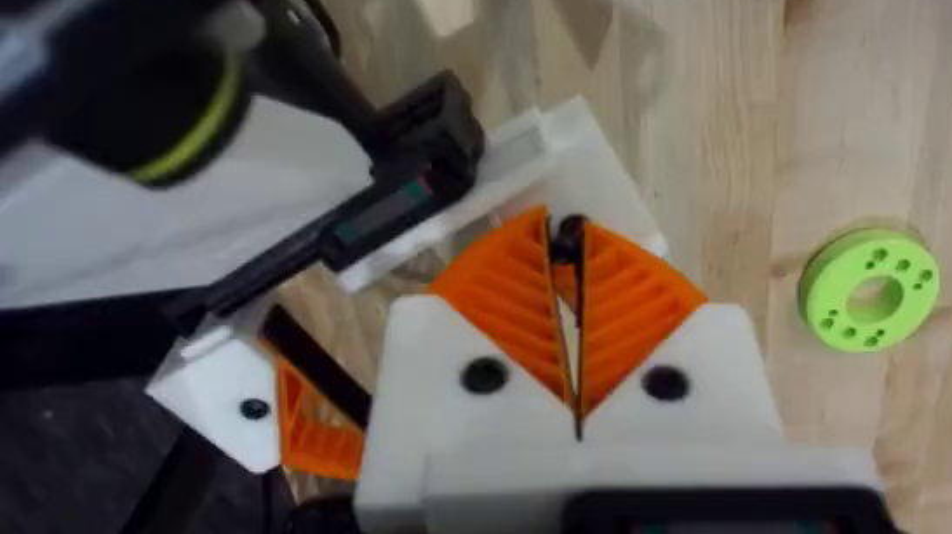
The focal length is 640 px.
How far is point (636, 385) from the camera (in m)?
0.138
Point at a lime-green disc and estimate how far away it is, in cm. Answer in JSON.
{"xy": [867, 289], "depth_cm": 43.3}
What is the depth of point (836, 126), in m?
0.382
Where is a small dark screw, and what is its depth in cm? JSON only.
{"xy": [484, 376], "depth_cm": 13.8}
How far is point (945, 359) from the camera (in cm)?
46.7
